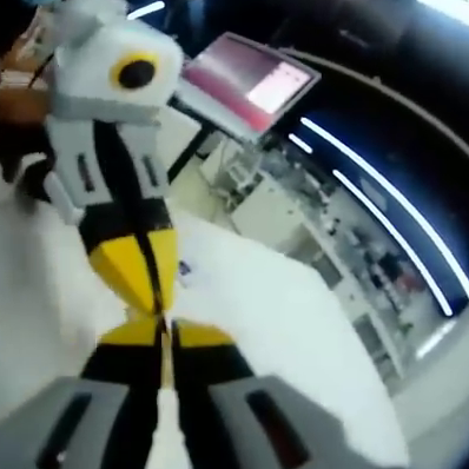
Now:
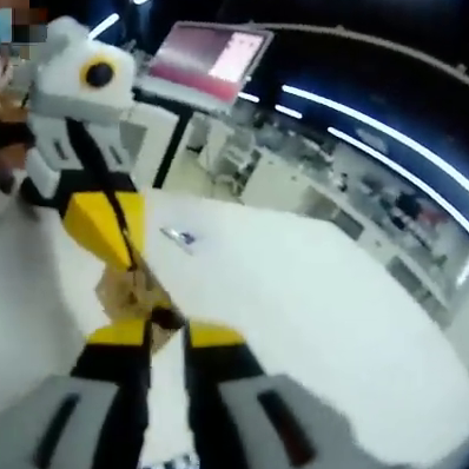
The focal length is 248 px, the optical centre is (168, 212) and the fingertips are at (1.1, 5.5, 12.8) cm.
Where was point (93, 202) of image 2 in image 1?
[123, 249]
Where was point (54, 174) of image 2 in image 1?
[78, 211]
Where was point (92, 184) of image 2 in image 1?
[122, 225]
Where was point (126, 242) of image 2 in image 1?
[155, 296]
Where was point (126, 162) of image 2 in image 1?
[162, 182]
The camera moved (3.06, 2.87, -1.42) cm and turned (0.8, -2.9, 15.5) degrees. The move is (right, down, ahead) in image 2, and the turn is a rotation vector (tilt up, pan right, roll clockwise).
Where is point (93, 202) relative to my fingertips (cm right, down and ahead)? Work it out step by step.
Match in image 1: (123, 249)
Lens distortion: small
Corrected for the turn = (123, 249) rotated by (-0.8, 2.9, -15.5) degrees = (148, 261)
Disparity in y = 261 - 202 = 59 px
Pixels from centre = 261 - 212 = 49 px
Depth = (focal length * move down - pixels from centre * move ahead) / disparity = (248 * 2.87 - 49 * (-1.42)) / 59 = (711.76 - (-69.58)) / 59 = 781.34 / 59 = 13.2 cm
Right of the camera: about -4.2 cm
Down from the camera: about -0.6 cm
Offset = (right, down, depth) - fingertips = (-4.2, -0.6, 13.2) - (1.1, 5.5, 12.8) = (-5.3, -6.1, 0.4) cm
If I closed now, would that point be between the fingertips? no
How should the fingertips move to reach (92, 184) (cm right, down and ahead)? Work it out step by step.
Match in image 1: (122, 225)
Lens distortion: small
Corrected for the turn = (122, 225) rotated by (-0.8, 2.9, -15.5) degrees = (140, 238)
Disparity in y = 238 - 184 = 54 px
Pixels from centre = 238 - 212 = 26 px
Depth = (focal length * move down - pixels from centre * move ahead) / disparity = (248 * 2.87 - 26 * (-1.42)) / 54 = (711.76 - (-36.92)) / 54 = 748.68 / 54 = 13.9 cm
Right of the camera: about -4.5 cm
Down from the camera: about -1.6 cm
Offset = (right, down, depth) - fingertips = (-4.5, -1.6, 13.9) - (1.1, 5.5, 12.8) = (-5.6, -7.1, 1.1) cm
If I closed now, would that point be between the fingertips? no
